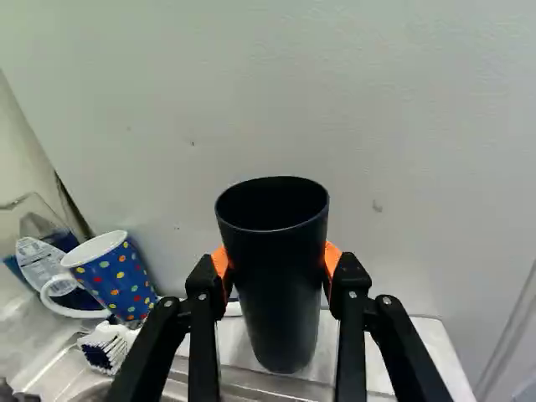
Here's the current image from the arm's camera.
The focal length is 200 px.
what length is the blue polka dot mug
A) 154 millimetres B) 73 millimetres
A)
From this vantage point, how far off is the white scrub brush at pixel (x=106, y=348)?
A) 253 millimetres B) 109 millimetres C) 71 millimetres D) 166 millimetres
A)
